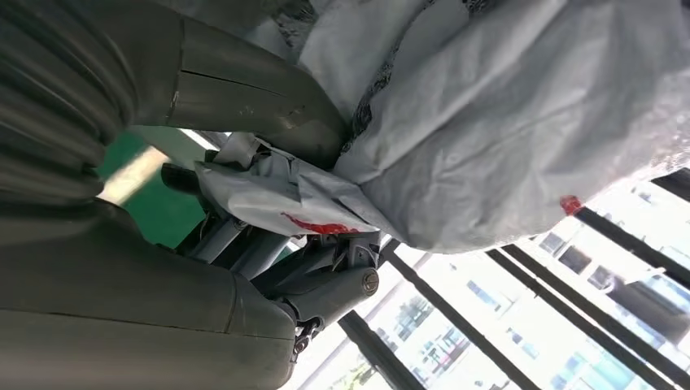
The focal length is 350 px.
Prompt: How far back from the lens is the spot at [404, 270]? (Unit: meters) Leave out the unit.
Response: 1.662

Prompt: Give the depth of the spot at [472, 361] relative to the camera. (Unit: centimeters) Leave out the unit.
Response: 140.0

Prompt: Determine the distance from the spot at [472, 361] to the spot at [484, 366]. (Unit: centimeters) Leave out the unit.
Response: 4.9

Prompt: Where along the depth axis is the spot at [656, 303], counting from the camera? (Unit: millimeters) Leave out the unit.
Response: 1117

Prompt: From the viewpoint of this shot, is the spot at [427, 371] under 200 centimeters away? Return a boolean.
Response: True

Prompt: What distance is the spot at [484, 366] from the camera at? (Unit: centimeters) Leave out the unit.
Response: 137.0

